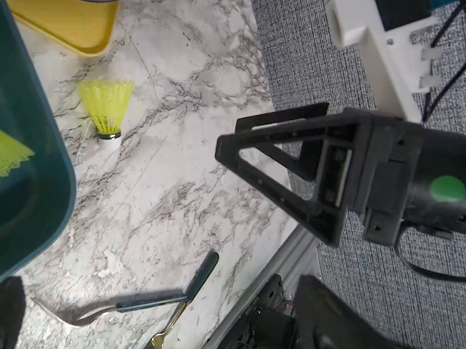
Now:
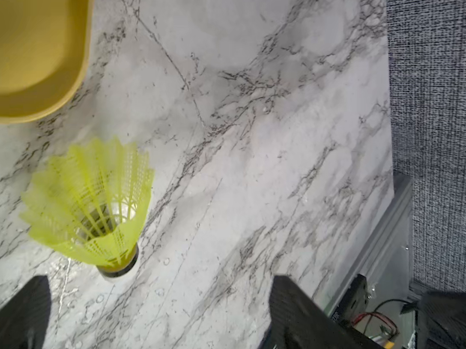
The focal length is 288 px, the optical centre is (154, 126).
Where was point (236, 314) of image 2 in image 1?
[174, 238]
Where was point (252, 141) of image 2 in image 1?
[185, 123]
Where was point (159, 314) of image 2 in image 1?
[125, 201]
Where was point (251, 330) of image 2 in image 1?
[185, 261]
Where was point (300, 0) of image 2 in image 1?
[211, 61]
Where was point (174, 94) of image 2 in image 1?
[144, 78]
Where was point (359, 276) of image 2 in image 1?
[276, 275]
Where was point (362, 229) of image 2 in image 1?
[274, 235]
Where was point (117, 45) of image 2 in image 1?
[120, 46]
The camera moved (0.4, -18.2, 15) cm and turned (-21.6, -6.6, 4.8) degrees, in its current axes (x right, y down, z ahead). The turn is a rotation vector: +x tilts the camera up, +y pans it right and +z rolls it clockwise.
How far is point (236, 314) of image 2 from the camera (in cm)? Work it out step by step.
Same point in image 1: (174, 238)
Lens distortion: small, but non-square pixels can throw off triangulation
Estimated depth ≈ 27.3 cm
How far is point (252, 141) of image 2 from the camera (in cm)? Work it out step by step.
Same point in image 1: (185, 123)
Lens distortion: small
Corrected for the turn = (185, 123) rotated by (21.6, 6.6, -4.8) degrees = (218, 3)
Shift in y = 3 − 141 = -138 px
Pixels from centre = 3 − 126 = -123 px
Depth = (focal length × move down − pixels from centre × move ahead) / shift = (288 × (-18.2) − (-123) × 15) / (-138) = (-5241.6 − (-1845)) / (-138) = -3396.6 / (-138) = 24.6 cm
